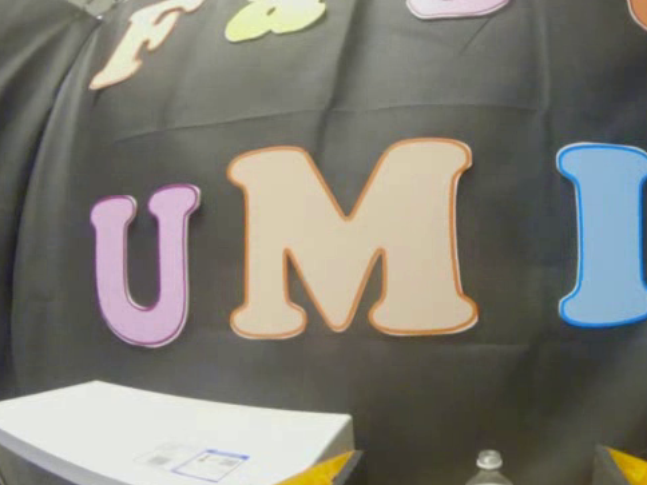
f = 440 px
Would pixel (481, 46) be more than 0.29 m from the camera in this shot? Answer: Yes.
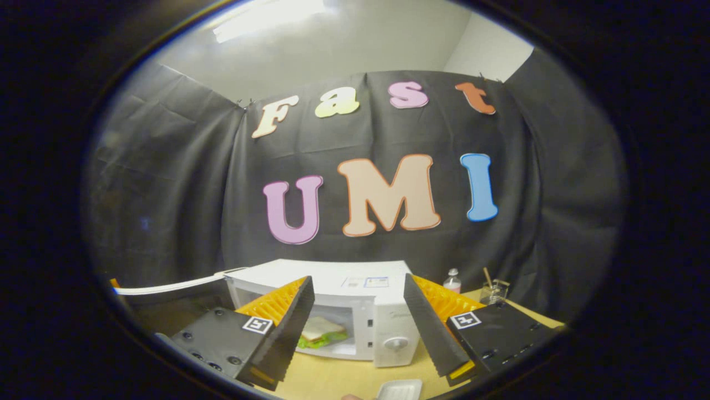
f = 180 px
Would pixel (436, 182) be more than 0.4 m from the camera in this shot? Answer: Yes.
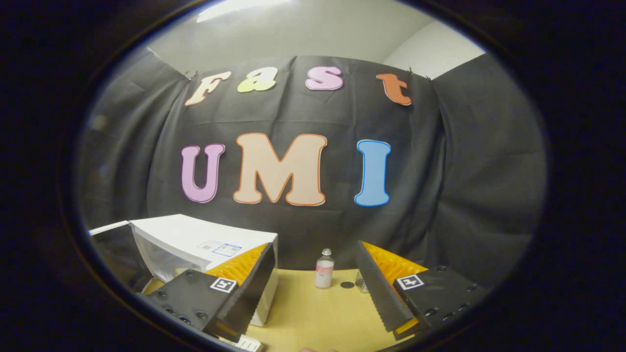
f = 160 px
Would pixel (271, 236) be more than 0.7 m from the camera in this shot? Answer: No.
